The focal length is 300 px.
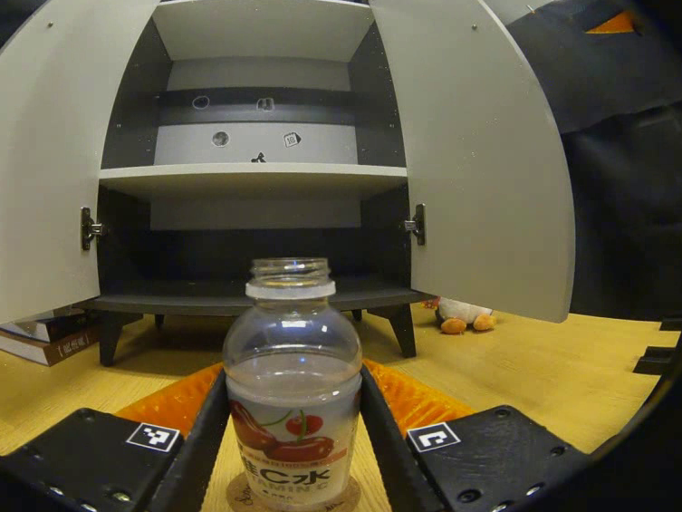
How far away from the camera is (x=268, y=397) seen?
0.09 meters

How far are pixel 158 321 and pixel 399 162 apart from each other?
59.9 cm

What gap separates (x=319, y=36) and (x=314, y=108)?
0.21 metres

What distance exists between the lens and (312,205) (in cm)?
59.0

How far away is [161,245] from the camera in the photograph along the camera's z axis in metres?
0.51

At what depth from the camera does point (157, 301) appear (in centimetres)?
31.6

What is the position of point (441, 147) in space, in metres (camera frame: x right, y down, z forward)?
(0.125, -0.143, 0.311)

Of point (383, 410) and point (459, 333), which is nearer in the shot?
point (383, 410)

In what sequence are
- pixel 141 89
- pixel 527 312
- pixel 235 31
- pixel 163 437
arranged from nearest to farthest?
pixel 163 437 → pixel 527 312 → pixel 141 89 → pixel 235 31

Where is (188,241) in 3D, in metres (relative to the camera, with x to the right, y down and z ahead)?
(-0.308, -0.030, 0.530)

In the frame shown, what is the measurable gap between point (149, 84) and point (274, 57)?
323mm

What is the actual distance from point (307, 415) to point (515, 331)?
0.54 metres

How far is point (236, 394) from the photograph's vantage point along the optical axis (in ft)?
0.33

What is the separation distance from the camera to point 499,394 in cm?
28.0

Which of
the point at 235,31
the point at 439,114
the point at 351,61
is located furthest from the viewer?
the point at 351,61

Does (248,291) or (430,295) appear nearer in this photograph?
(248,291)

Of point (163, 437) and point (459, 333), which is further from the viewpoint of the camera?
point (459, 333)

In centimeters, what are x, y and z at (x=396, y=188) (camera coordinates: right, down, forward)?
(8.9, -11.7, 43.7)

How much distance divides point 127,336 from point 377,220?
54.4 cm

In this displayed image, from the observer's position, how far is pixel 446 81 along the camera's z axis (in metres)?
0.27

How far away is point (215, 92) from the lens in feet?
1.69

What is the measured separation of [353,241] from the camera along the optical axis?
629 millimetres

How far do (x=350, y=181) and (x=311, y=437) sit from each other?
37.0 cm
